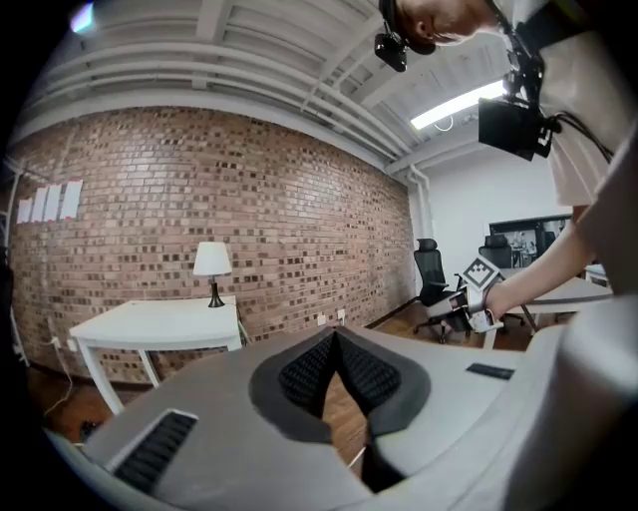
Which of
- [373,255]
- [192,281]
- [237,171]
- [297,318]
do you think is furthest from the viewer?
[373,255]

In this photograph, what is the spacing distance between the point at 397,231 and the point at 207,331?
255.1 cm

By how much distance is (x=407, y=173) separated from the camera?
212.1 centimetres

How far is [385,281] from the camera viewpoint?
6.651ft

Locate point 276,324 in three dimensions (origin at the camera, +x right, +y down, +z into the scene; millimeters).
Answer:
(-390, 593, 1152)

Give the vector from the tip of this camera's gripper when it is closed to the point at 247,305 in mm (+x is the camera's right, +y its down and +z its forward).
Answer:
(-585, 344, 928)

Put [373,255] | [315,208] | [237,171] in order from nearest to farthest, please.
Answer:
[237,171], [315,208], [373,255]

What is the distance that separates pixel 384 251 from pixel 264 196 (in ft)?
5.490

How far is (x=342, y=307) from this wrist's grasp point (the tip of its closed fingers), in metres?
1.550

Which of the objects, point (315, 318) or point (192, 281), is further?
point (315, 318)

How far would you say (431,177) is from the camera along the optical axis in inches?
84.79

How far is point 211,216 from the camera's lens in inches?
36.14

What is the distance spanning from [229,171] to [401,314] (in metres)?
2.739

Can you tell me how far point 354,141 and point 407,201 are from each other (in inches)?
60.48

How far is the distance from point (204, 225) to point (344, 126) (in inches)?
72.05

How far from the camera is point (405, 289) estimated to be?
93.65 inches

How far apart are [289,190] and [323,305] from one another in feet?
3.735

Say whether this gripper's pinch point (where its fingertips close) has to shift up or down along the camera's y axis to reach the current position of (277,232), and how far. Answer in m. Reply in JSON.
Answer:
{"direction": "up", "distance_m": 0.235}

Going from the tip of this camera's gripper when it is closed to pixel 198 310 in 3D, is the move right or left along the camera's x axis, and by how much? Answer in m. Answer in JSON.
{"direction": "left", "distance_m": 0.667}

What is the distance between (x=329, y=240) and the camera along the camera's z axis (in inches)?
59.07

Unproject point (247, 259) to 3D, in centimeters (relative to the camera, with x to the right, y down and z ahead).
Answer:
(-57.2, 4.6, 106.2)

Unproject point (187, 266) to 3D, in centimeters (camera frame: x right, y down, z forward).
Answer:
(-92.5, 9.0, 81.6)

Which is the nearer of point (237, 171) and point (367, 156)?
point (237, 171)

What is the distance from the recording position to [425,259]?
1.621 metres

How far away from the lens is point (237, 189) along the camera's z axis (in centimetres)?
102.2

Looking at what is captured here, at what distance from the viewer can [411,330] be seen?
157.3 cm
